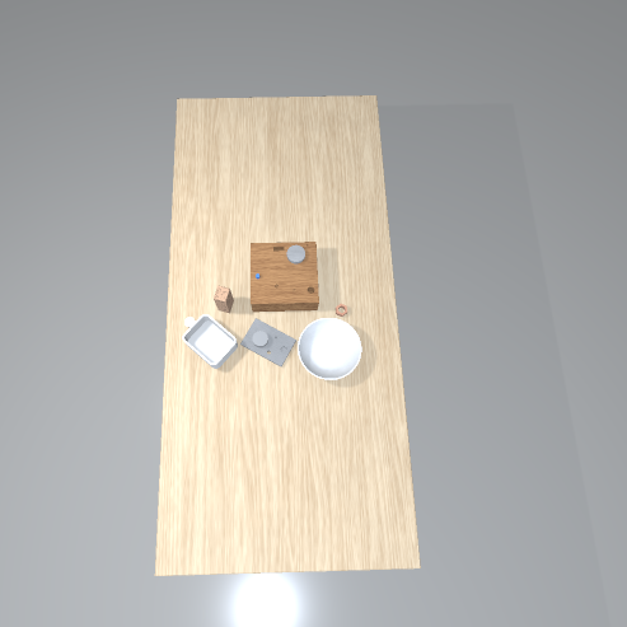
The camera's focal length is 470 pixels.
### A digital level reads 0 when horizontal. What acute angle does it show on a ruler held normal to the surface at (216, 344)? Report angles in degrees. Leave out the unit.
90

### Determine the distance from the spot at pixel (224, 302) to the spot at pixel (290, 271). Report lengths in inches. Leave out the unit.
7

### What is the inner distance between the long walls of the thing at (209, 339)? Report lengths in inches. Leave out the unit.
3

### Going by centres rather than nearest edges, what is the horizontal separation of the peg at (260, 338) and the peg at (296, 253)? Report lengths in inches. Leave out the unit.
8

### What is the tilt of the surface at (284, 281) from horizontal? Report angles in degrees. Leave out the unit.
1

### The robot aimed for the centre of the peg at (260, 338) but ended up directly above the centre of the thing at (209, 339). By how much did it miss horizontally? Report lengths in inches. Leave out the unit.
4

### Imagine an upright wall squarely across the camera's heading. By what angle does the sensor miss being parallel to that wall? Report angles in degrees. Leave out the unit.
72

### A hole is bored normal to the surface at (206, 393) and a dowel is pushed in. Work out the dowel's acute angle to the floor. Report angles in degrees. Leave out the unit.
90

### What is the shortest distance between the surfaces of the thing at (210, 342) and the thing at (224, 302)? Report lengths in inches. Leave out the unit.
1

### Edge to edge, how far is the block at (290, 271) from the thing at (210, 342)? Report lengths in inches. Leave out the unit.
3

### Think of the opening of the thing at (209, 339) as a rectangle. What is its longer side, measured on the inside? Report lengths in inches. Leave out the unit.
4

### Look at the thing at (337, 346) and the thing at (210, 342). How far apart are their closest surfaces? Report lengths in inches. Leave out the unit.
5

